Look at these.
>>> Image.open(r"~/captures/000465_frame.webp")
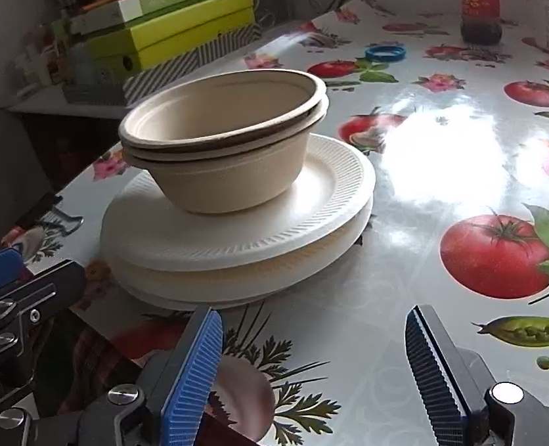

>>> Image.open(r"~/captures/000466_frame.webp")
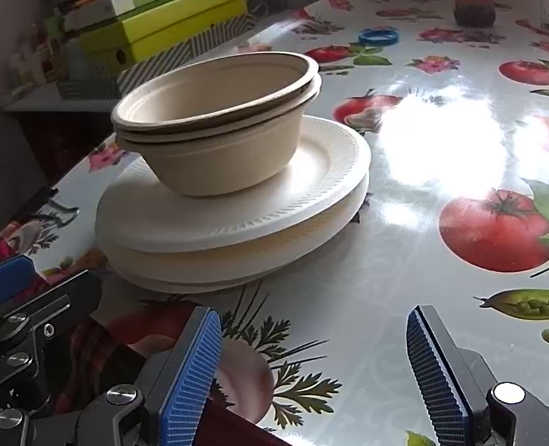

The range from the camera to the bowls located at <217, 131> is 190 mm.
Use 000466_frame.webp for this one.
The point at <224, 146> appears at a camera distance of 198 mm.
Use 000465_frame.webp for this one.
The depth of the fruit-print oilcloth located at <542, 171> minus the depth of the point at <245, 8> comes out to -422 mm.
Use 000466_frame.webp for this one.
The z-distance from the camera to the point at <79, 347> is 207 mm.
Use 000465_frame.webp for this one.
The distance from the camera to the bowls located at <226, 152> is 194 mm.
